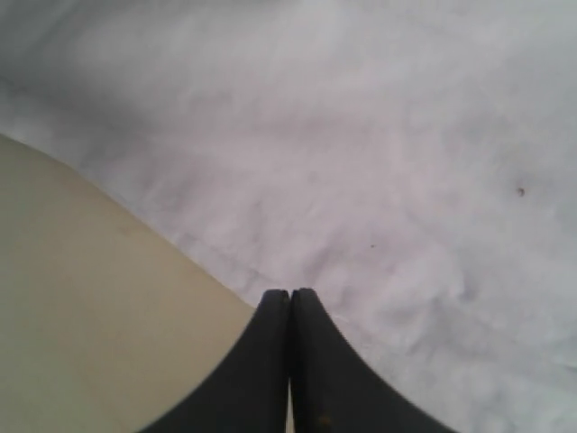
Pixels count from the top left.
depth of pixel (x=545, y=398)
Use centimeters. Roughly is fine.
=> 18
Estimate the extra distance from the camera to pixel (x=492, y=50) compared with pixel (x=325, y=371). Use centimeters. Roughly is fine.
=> 9
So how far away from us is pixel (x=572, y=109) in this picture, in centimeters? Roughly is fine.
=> 17
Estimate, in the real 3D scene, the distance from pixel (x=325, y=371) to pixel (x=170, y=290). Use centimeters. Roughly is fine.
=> 13
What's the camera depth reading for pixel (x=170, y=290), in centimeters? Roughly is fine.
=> 19
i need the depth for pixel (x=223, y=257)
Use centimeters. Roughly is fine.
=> 18
